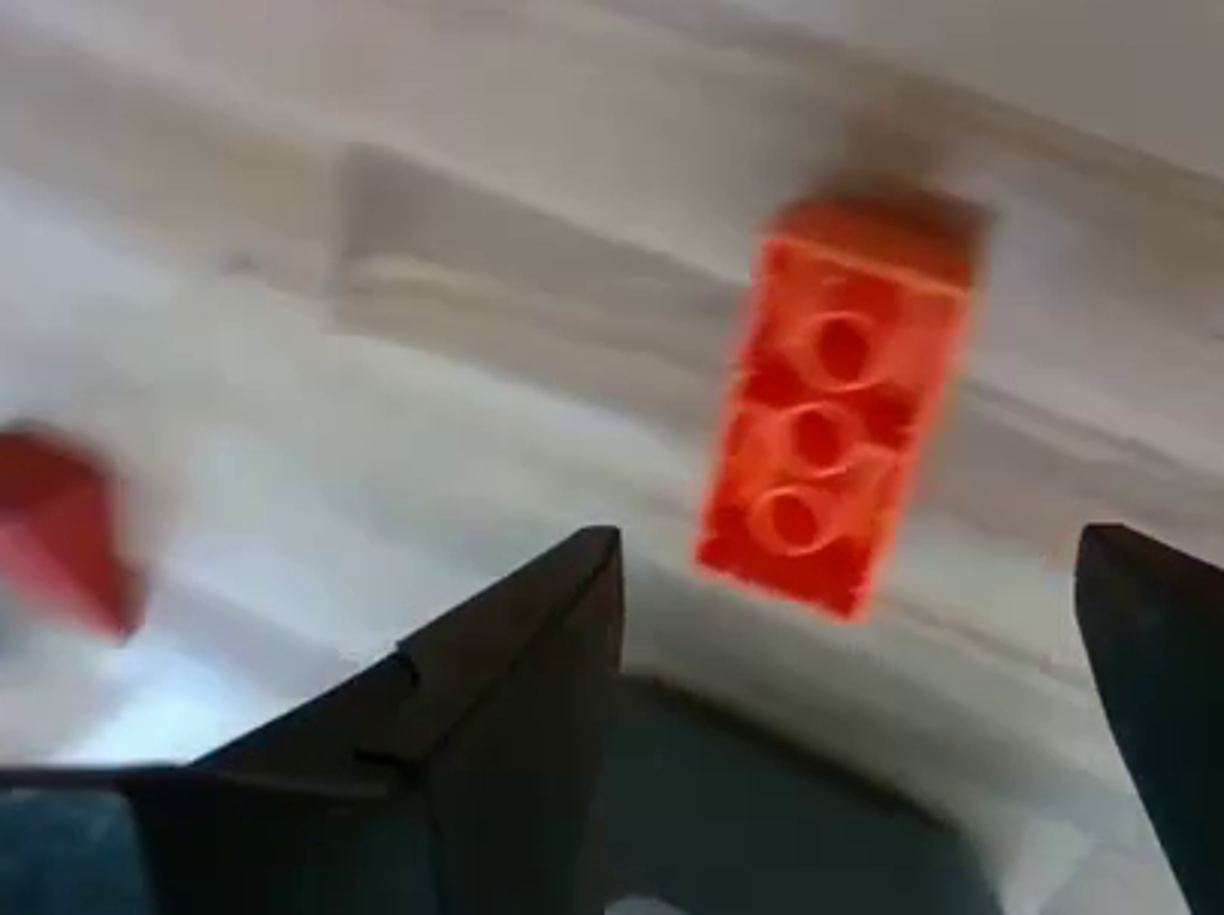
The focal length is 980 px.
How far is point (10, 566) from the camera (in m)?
0.24
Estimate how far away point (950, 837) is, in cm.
21.0
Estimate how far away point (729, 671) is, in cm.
21.5
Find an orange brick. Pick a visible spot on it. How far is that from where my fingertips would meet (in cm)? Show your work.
Where the fingertips would meet: at (849, 576), depth ≈ 11.0 cm
Orange brick: at (826, 412), depth ≈ 14.8 cm
Forward = object depth - fingertip depth = 14.8 - 11.0 = 3.8 cm
Right of the fingertips ≈ 0.0 cm
Down from the fingertips ≈ -1.8 cm
Total distance = √(forward² + right² + down²) = √(3.8² + 0.0² + (-1.8)²) = 4.2 cm
